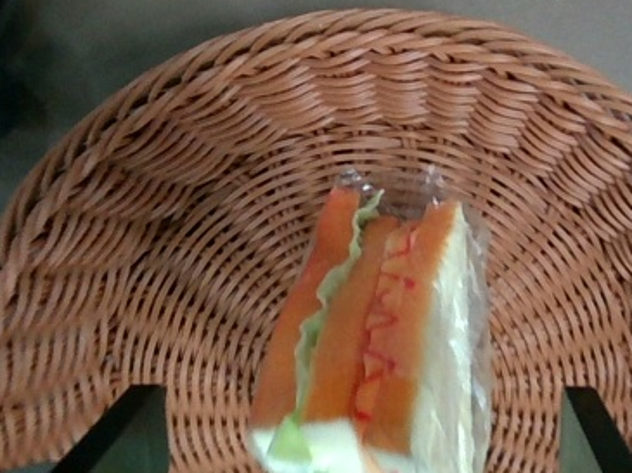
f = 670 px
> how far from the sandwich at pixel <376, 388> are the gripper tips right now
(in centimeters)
Approx. 0.5 centimeters.
